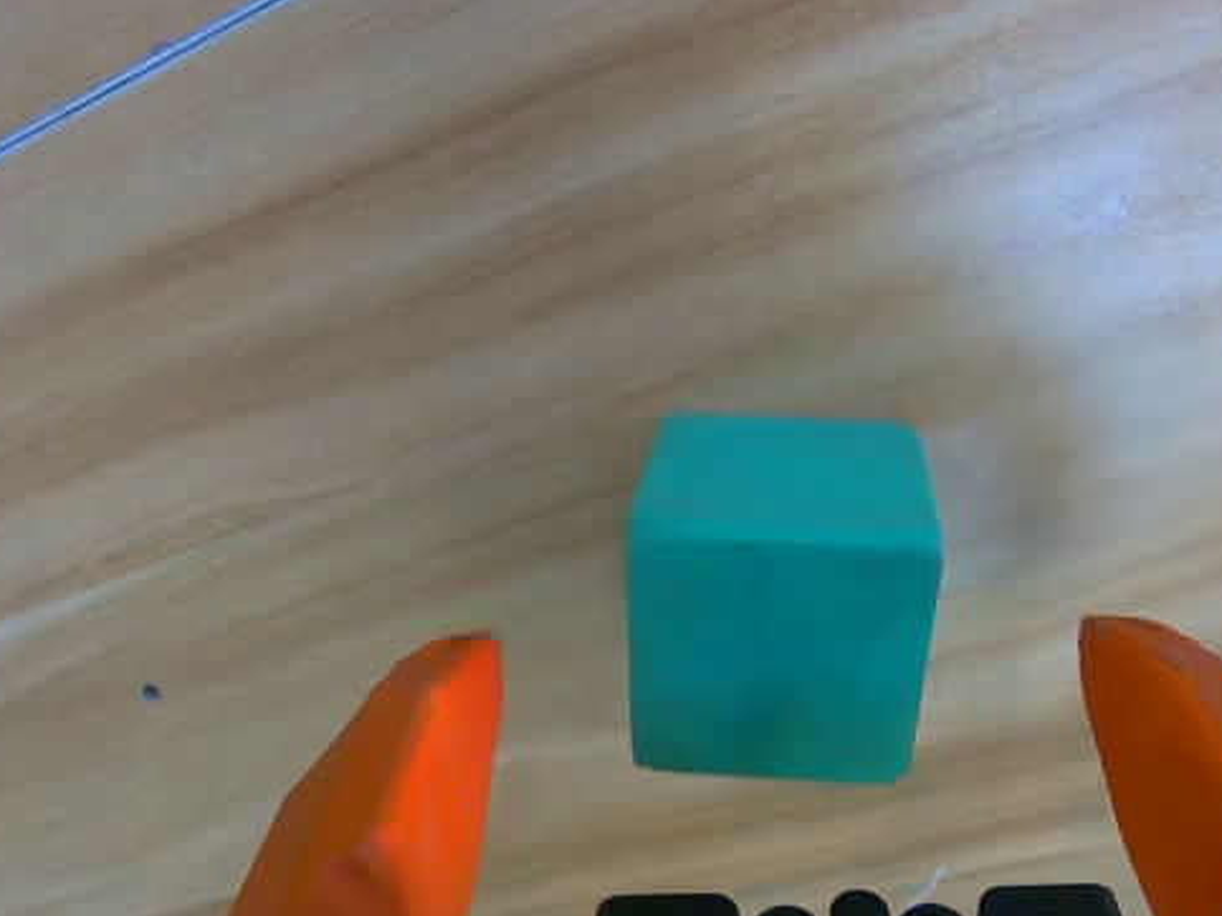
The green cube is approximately 1.6 inches in width.
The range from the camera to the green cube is 5.1 inches.
